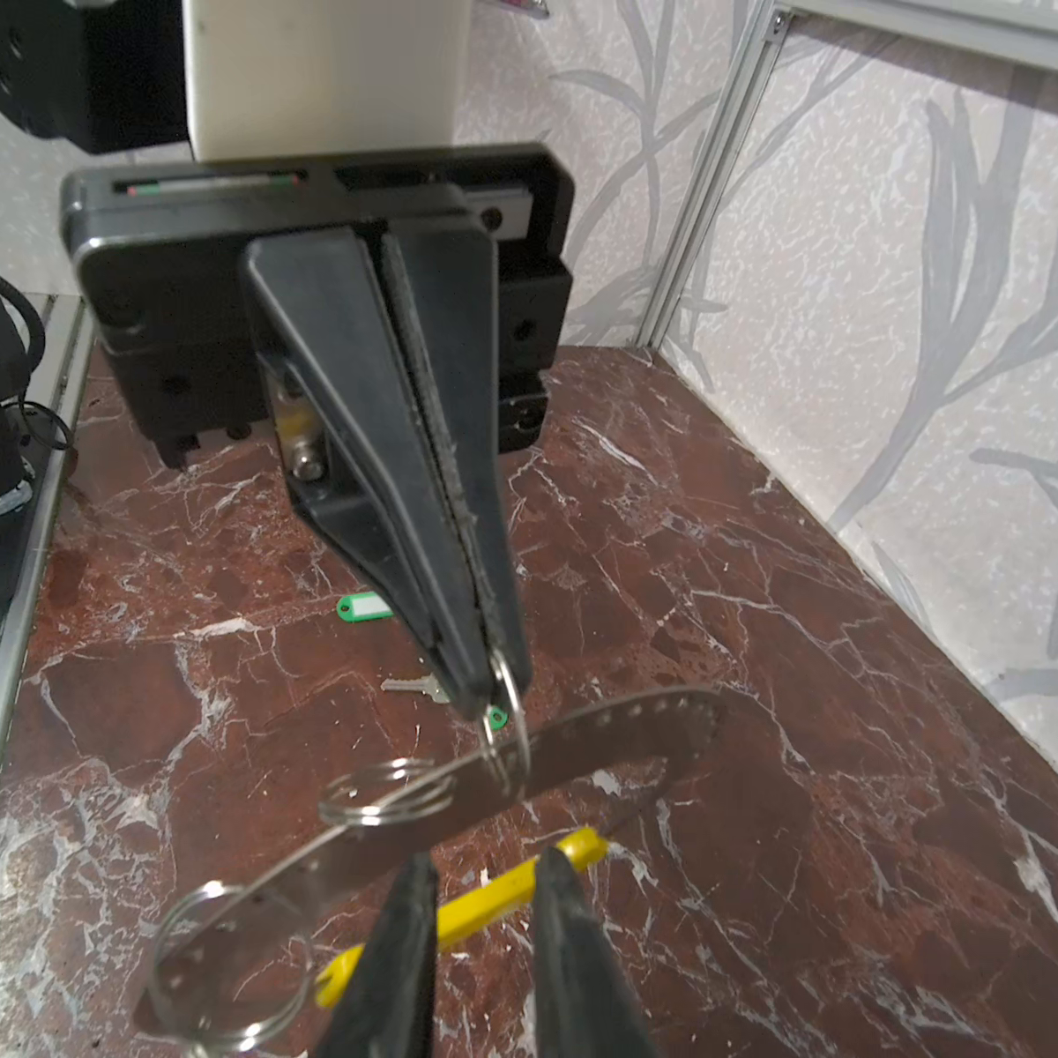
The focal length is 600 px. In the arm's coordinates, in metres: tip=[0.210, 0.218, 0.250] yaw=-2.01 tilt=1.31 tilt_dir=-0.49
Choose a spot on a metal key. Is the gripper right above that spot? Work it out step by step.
Metal key: pixel (397, 685)
Going straight down, the gripper lands: below the picture
Offset right in the picture: about -0.005 m
Offset up in the picture: about 0.197 m
Picture right, in the arm's axes = (cos(yaw), sin(yaw)) = (cos(-2.01), sin(-2.01)) = (-0.425, -0.905)
Picture up, in the arm's axes = (-sin(yaw), cos(yaw)) = (0.905, -0.425)
Move = offset right * picture right + offset up * picture up = -0.005 * (-0.425, -0.905) + 0.197 * (0.905, -0.425) = (0.180, -0.079) m
Target = tip + move = (0.210, 0.218) + (0.180, -0.079) = (0.390, 0.139) m
Length of the move = sqrt(0.180^2 + (-0.079)^2) = 0.197 m
Lined up (within 0.02 m)? 0.197 >= 0.02, so no
